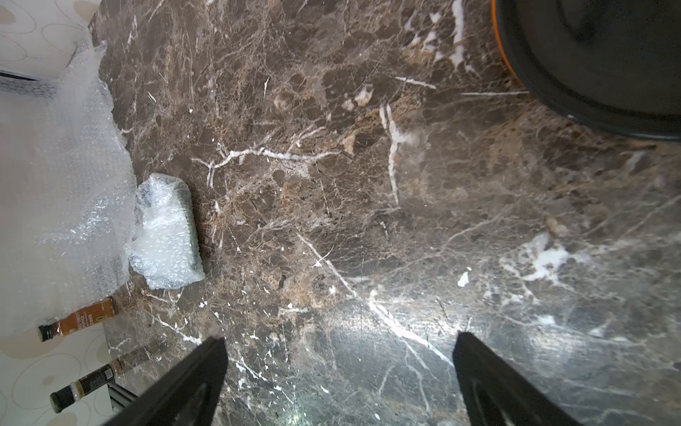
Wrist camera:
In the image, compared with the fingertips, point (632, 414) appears lower.
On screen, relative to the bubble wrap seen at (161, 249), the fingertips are lower.
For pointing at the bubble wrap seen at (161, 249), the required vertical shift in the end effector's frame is down.
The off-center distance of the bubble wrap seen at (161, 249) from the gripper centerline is 9.2 inches left.
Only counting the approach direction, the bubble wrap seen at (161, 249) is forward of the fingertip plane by 7.6 inches.
